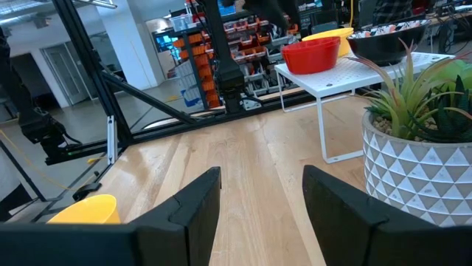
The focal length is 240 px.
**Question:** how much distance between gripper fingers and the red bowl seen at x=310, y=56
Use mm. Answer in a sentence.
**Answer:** The red bowl seen at x=310, y=56 is located 415 mm from the end effector's fingertips.

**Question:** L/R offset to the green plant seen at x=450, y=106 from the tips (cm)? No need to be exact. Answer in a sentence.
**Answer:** The left/right gap between the gripper fingers and the green plant seen at x=450, y=106 measures 17 cm to the right.

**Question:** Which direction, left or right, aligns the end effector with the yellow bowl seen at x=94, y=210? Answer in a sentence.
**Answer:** To center on the yellow bowl seen at x=94, y=210, the arm must translate left.

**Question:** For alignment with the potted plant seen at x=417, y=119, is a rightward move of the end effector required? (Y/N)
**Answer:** Y

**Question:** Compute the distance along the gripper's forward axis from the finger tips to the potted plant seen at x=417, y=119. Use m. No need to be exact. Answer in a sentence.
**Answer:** Ignoring sideways offset, the potted plant seen at x=417, y=119 is ahead of the fingertips along the tool axis by 0.12 m.

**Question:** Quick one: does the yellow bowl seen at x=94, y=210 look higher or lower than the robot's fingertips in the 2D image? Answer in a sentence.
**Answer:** In the 2D image, the yellow bowl seen at x=94, y=210 appears lower than the robot's fingertips.

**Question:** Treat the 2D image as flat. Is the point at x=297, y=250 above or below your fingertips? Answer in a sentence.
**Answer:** The point at x=297, y=250 appears below the fingertips in the 2D image.

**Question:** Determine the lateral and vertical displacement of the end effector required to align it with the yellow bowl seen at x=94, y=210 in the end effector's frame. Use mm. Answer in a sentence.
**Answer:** The sideways and vertical offset from the gripper's axis to the yellow bowl seen at x=94, y=210 is 261 mm to the left and 215 mm down.

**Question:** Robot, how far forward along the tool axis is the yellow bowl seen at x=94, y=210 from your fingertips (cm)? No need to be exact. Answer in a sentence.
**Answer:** The yellow bowl seen at x=94, y=210 lies ahead of the gripper tips, along the gripper axis, by 24 cm.

